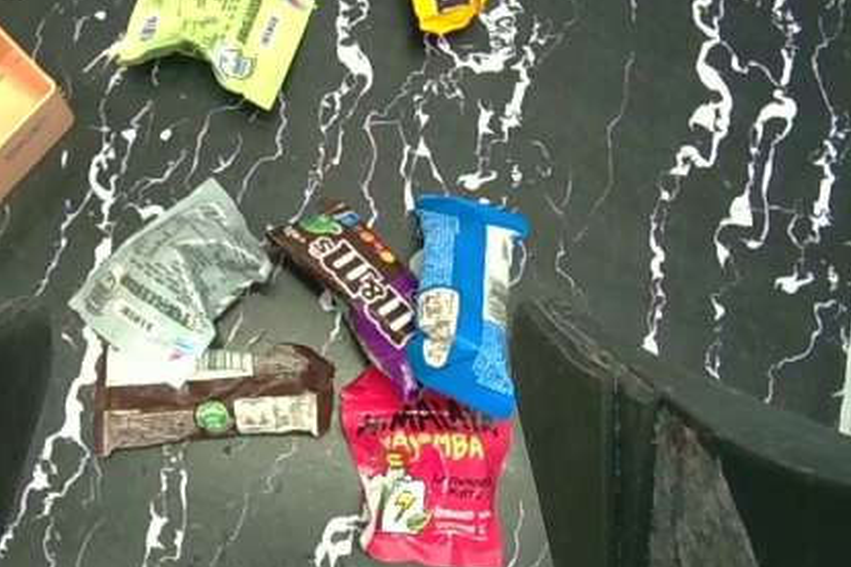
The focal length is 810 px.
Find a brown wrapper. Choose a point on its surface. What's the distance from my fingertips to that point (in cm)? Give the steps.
Where the fingertips would meet: pixel (282, 312), depth ≈ 14.9 cm
Brown wrapper: pixel (276, 389), depth ≈ 39.8 cm
Ahead = object depth − fingertip depth = 39.8 − 14.9 = 24.9 cm
Right of the fingertips ≈ -1.6 cm
Down from the fingertips ≈ 6.6 cm
Total distance = √(ahead² + right² + down²) = √(24.9² + (-1.6)² + 6.6²) = 25.8 cm
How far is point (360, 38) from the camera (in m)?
0.50
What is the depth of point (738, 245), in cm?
46.6
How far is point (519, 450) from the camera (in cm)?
42.8
